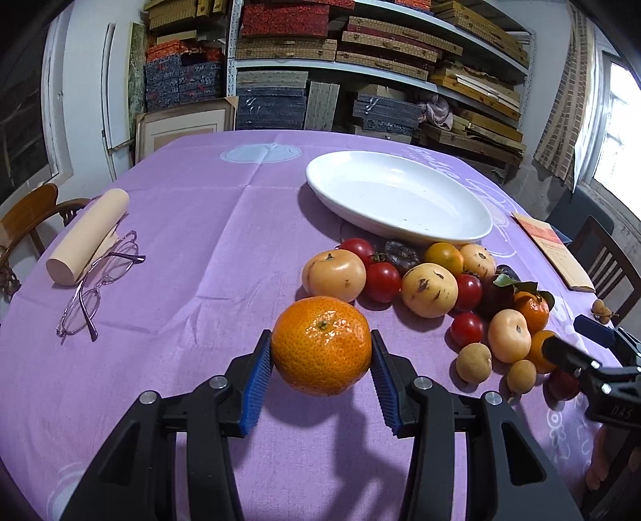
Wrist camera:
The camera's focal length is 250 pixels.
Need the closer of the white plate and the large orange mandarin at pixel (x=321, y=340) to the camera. large orange mandarin
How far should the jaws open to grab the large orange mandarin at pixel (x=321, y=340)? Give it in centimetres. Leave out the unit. 4.3
